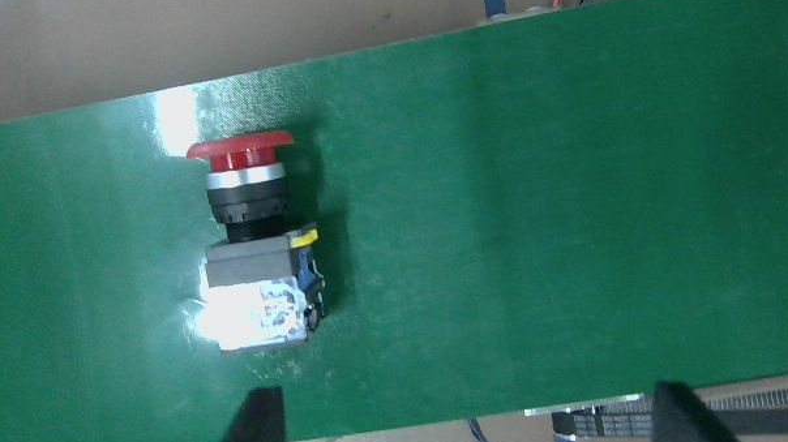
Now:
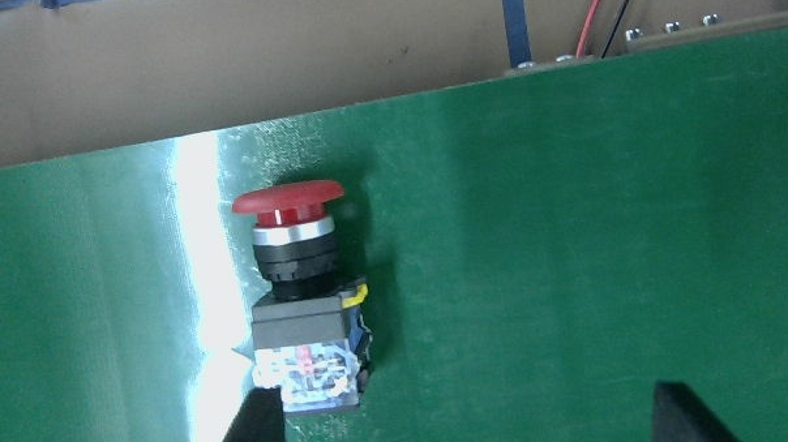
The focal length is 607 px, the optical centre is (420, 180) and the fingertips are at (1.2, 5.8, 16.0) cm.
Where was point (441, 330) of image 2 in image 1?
[390, 274]
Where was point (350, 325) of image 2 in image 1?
[299, 264]
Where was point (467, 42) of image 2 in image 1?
[446, 7]
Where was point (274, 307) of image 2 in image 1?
[226, 247]
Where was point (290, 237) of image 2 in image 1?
[240, 180]
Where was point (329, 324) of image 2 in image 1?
[277, 262]
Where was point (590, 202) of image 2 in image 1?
[527, 150]
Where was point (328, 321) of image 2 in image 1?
[276, 260]
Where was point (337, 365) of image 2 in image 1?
[286, 302]
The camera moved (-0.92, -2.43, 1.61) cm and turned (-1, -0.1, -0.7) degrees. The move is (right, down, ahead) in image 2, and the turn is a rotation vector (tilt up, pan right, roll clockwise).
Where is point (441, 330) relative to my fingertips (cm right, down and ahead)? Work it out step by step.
Same point in image 1: (390, 274)
Lens distortion: small
Without the rotation = (390, 274) rotated by (1, 0.1, 0.7) degrees = (390, 263)
Disparity in y = 263 - 330 = -67 px
Pixels from centre = 263 - 180 = 83 px
Depth = (focal length * move down - pixels from centre * move ahead) / disparity = (607 * (-2.43) - 83 * 1.61) / (-67) = (-1475.01 - 133.63) / (-67) = -1608.64 / (-67) = 24.0 cm
Right of the camera = (x - centre x) * depth / focal length = (441 - 420) * 24.0 / 607 = 0.8 cm
Down from the camera = (y - centre y) * depth / focal length = (330 - 180) * 24.0 / 607 = 5.9 cm
From the fingertips = (right, down, depth) - fingertips = (0.8, 5.9, 24.0) - (1.2, 5.8, 16.0) = (-0.4, 0.1, 8.0) cm
Between the fingers? no
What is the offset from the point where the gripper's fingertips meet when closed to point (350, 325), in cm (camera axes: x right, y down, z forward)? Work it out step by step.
Same point in image 1: (299, 264)
Lens distortion: small
Without the rotation = (299, 264) rotated by (1, 0.1, 0.7) degrees = (299, 252)
Disparity in y = 252 - 325 = -73 px
Pixels from centre = 252 - 180 = 72 px
Depth = (focal length * move down - pixels from centre * move ahead) / disparity = (607 * (-2.43) - 72 * 1.61) / (-73) = (-1475.01 - 115.92) / (-73) = -1590.93 / (-73) = 21.8 cm
Right of the camera = (x - centre x) * depth / focal length = (350 - 420) * 21.8 / 607 = -2.5 cm
Down from the camera = (y - centre y) * depth / focal length = (325 - 180) * 21.8 / 607 = 5.2 cm
From the fingertips = (right, down, depth) - fingertips = (-2.5, 5.2, 21.8) - (1.2, 5.8, 16.0) = (-3.7, -0.6, 5.8) cm
Between the fingers? no
